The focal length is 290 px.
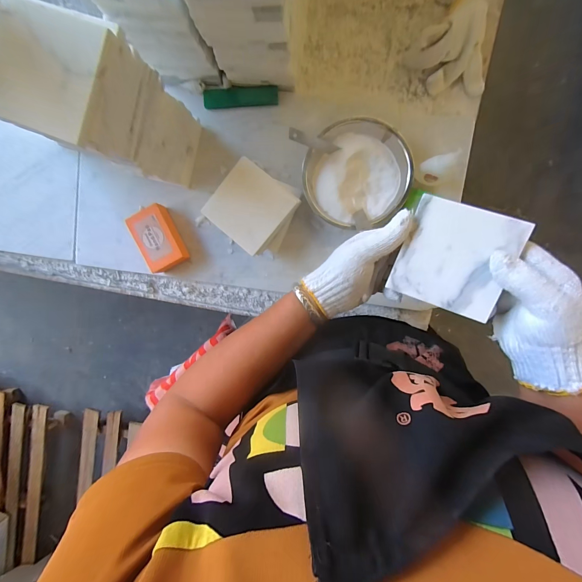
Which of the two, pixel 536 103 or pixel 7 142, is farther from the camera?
pixel 536 103

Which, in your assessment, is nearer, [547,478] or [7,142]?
[547,478]

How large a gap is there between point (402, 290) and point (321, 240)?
0.186 metres

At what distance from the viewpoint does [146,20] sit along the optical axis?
0.325 meters

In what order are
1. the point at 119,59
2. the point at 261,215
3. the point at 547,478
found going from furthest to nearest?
the point at 261,215
the point at 119,59
the point at 547,478

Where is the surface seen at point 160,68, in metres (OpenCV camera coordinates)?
(-0.189, -0.323, 0.414)

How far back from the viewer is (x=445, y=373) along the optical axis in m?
0.315

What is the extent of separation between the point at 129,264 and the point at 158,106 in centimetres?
25.8

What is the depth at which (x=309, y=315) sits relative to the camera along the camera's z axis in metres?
0.322

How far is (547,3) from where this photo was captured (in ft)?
3.487

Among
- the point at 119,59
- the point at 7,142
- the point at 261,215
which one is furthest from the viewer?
the point at 7,142

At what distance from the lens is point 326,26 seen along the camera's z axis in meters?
0.426

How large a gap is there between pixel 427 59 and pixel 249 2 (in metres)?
0.271

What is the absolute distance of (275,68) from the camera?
38.2 cm

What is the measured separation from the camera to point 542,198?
1179mm

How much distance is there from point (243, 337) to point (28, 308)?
1.587 meters

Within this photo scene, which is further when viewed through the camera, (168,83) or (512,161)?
(512,161)

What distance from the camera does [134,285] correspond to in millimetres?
497

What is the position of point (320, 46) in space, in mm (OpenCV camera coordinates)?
(44, -368, 430)

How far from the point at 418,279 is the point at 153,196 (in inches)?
16.50

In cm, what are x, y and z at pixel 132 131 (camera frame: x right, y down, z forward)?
(-17.1, -17.2, 30.9)

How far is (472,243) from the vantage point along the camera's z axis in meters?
0.273

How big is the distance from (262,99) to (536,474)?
515 mm
